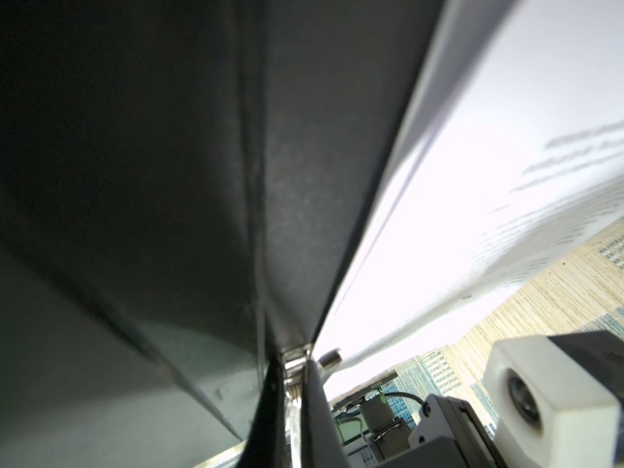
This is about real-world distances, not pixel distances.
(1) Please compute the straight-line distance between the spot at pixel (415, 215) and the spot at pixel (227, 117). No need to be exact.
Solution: 5 cm
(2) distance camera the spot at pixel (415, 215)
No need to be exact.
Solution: It's 6 cm away.
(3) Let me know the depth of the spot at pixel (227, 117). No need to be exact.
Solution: Approximately 4 cm.
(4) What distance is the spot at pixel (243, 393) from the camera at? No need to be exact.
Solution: The spot at pixel (243, 393) sits about 12 cm away.
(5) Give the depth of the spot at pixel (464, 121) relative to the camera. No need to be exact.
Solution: Roughly 5 cm from the viewpoint.
